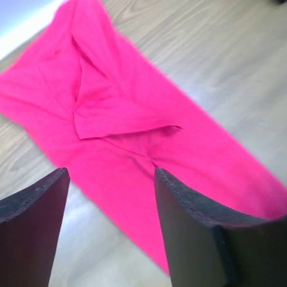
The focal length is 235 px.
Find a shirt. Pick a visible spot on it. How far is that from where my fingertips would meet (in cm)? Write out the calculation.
Where the fingertips would meet: at (110, 172), depth ≈ 14.9 cm
Shirt: at (125, 107), depth ≈ 33.6 cm
Forward = object depth - fingertip depth = 33.6 - 14.9 = 18.7 cm
Right of the fingertips ≈ 1.3 cm
Down from the fingertips ≈ -7.2 cm
Total distance = √(forward² + right² + down²) = √(18.7² + 1.3² + (-7.2)²) = 20.1 cm
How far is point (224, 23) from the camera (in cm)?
38.0
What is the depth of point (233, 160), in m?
0.349
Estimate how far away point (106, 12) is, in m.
0.368
